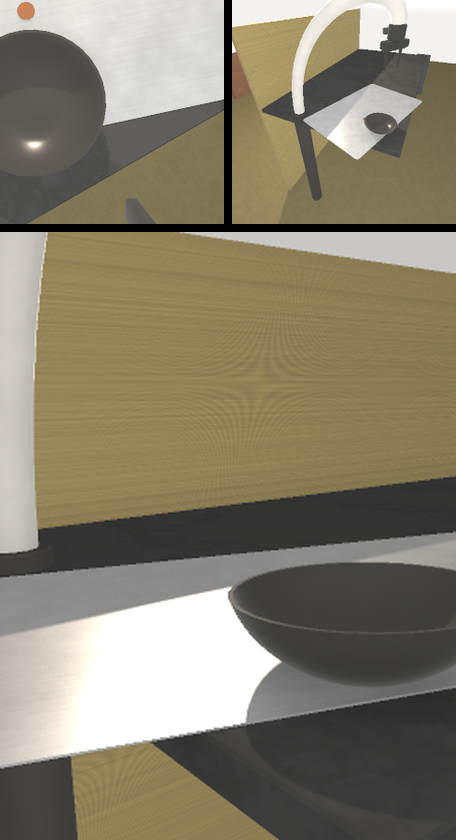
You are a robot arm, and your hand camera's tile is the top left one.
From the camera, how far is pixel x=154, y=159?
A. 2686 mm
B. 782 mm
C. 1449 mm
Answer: C
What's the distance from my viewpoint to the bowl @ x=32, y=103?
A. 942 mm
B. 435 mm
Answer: B
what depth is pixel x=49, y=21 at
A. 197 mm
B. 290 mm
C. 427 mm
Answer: C
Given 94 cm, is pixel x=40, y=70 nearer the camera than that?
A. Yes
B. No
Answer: A
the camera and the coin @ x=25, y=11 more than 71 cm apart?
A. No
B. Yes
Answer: A
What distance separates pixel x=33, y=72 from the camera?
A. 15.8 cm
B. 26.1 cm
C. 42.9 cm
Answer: C
